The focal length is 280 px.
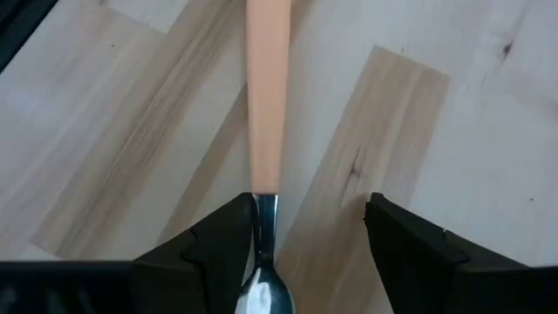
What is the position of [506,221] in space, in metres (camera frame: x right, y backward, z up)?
(0.081, -0.101, -0.023)

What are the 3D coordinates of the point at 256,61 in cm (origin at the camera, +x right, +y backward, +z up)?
(-0.9, -9.7, 3.4)

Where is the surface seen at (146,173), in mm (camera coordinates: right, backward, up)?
(-47, -96, -5)

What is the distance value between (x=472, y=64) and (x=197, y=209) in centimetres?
11.9

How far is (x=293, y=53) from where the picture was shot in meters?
0.11

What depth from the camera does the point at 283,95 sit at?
0.320ft

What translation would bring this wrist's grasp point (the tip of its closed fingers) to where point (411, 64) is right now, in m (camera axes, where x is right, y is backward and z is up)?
(0.040, 0.000, 0.055)

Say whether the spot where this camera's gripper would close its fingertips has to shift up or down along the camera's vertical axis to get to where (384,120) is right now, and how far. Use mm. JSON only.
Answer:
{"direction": "up", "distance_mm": 33}

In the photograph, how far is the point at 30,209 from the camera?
92 mm

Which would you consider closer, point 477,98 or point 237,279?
point 237,279

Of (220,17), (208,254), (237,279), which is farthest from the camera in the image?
(220,17)

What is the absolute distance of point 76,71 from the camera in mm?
101

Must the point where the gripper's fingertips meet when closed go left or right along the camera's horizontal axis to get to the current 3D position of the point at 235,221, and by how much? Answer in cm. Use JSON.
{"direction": "left", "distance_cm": 2.4}

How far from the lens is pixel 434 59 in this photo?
11.0cm

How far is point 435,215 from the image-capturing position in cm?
10.0

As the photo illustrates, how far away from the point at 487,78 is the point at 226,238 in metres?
0.12

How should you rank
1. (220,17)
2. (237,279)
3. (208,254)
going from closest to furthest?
1. (208,254)
2. (237,279)
3. (220,17)

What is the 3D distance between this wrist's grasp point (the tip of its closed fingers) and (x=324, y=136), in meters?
0.03

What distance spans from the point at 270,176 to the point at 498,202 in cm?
8.4

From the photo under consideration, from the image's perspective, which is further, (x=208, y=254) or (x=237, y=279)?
(x=237, y=279)

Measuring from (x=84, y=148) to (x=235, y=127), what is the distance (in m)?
0.05

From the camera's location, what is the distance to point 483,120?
10.7 centimetres

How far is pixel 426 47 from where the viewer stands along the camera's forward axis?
0.11 m

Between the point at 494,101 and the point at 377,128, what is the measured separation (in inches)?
1.93

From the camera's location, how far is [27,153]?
0.10m

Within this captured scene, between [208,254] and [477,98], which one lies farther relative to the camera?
[477,98]

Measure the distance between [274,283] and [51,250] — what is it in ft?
0.24
